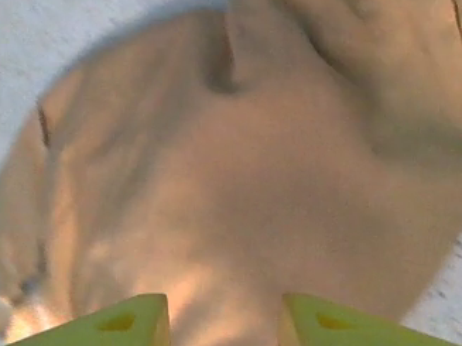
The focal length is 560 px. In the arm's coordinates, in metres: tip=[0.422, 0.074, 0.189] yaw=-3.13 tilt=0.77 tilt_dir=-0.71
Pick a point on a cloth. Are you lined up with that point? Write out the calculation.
Cloth: at (300, 139)
Going straight down, the gripper lands at: (460, 206)
Error right in the image ≈ -0.060 m
Error up in the image ≈ 0.028 m
Image right, in the arm's axes = (cos(yaw), sin(yaw)) = (cos(-3.13), sin(-3.13)) = (-1.000, -0.012)
Image up, in the arm's axes = (-sin(yaw), cos(yaw)) = (0.012, -1.000)
Move = error right · image right + error up · image up = -0.060 · (-1.000, -0.012) + 0.028 · (0.012, -1.000) = (0.060, -0.027) m
Goal = tip + move = (0.422, 0.074) + (0.060, -0.027) = (0.482, 0.047) m
Length of the move = √(0.060² + (-0.027)²) = 0.066 m
Lined up (within 0.02 m)? 0.066 ≥ 0.02, so no
